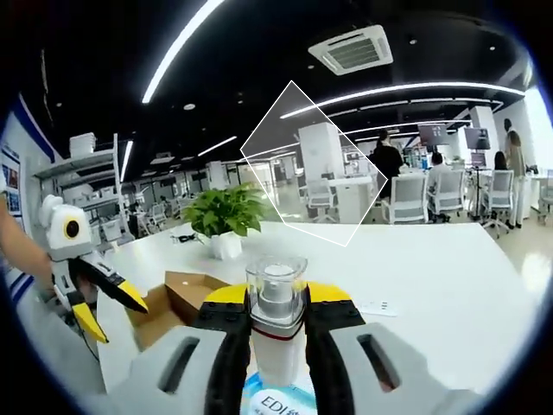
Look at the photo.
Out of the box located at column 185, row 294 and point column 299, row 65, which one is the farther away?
point column 299, row 65
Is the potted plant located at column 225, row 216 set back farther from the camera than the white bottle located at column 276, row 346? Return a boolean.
True
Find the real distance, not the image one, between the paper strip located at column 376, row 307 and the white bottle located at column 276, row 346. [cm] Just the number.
37.8
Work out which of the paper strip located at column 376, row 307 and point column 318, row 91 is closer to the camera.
paper strip located at column 376, row 307
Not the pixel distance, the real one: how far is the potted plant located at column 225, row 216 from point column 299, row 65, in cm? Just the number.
263.6
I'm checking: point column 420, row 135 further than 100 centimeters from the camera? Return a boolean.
True
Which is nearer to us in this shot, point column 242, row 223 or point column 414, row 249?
point column 414, row 249
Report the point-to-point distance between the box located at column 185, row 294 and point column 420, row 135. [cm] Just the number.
325.6
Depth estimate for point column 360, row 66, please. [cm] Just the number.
184.0
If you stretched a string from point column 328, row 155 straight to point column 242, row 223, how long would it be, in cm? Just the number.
500.4
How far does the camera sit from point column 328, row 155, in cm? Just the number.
520.8
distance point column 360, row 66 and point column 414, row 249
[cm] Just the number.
258.5
